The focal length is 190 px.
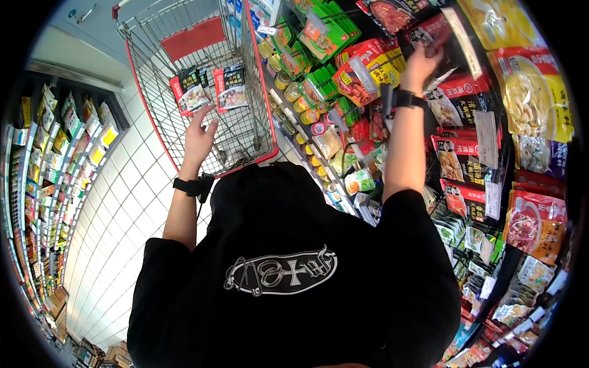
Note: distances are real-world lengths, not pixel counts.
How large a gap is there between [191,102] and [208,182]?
0.573 metres

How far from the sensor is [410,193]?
1.007 ft

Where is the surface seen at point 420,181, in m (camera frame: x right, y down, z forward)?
(0.255, -0.004, 0.310)

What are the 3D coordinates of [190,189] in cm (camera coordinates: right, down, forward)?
(-21.2, 1.3, 36.1)

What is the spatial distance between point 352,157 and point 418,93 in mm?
749

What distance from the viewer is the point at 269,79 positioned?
2.978 ft

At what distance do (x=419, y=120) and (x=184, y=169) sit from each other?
0.493m

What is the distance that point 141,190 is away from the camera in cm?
121.2

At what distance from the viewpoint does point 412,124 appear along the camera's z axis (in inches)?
11.91

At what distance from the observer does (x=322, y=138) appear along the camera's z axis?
101.7cm

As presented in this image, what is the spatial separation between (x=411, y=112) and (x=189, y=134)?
466 mm

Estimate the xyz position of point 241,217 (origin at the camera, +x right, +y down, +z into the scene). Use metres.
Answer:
(-0.085, 0.058, 0.313)

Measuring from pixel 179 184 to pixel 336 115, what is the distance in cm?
59.1

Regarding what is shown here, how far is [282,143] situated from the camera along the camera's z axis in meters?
1.457

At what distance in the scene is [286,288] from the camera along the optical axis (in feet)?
0.621

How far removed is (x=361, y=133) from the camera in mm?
772

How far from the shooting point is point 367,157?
106.9 centimetres
